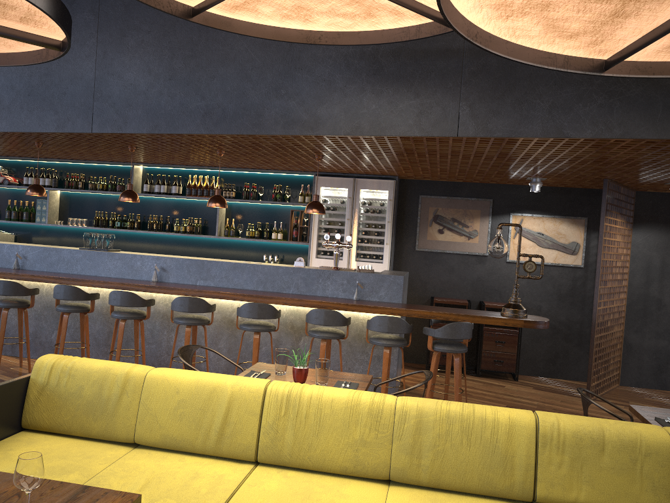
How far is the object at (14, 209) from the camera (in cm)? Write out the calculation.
Opposite edges: (14, 200), (14, 221)
Physical size: about 34.3 cm
Apparent size = 221 - 200 = 21 px
Focal length: about 580 px
Distance = focal length * physical size / apparent size = 580 * 34.3 / 21 = 947.3 cm
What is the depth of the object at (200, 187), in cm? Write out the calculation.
Opposite edges: (200, 175), (200, 197)
Physical size: about 32.5 cm
Apparent size = 197 - 175 = 22 px
Distance = focal length * physical size / apparent size = 580 * 32.5 / 22 = 856.8 cm
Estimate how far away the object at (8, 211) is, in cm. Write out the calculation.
Opposite edges: (9, 199), (7, 220)
Physical size: about 34.7 cm
Apparent size = sqrt((9 - 7)^2 + (220 - 199)^2) = 21 px
Distance = focal length * physical size / apparent size = 580 * 34.7 / 21 = 958.4 cm
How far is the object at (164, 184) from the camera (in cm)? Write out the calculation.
Opposite edges: (163, 174), (163, 194)
Physical size: about 30.5 cm
Apparent size = 194 - 174 = 20 px
Distance = focal length * physical size / apparent size = 580 * 30.5 / 20 = 884.5 cm
